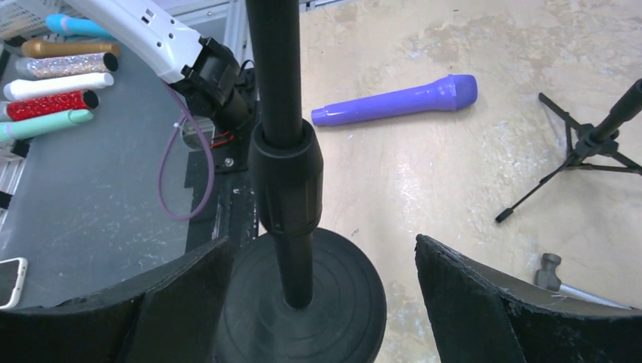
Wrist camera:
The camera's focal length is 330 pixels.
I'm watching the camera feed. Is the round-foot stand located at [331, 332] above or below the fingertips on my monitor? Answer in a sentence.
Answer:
The round-foot stand located at [331, 332] appears below the fingertips in the image.
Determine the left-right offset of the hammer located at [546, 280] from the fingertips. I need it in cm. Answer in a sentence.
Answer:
The lateral move that lines the hand up with the hammer located at [546, 280] is 24.0cm right.
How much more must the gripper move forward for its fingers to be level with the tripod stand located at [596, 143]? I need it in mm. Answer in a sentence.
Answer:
Depth-wise, along the approach, the tripod stand located at [596, 143] lies in front of the fingers by 180mm.
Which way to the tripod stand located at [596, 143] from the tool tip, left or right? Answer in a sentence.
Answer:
To bring the tool in line with the tripod stand located at [596, 143], nudge it right.
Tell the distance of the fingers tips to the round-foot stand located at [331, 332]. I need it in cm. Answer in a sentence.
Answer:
Measured at the fingertips, my distance to the round-foot stand located at [331, 332] is 7.5cm.
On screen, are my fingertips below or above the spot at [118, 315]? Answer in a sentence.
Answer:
The fingertips appear above the spot at [118, 315] in the picture.
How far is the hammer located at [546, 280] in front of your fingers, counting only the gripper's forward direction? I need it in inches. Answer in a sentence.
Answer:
Projected onto the approach axis, the distance from the fingertips to the hammer located at [546, 280] comes to 3.3in.
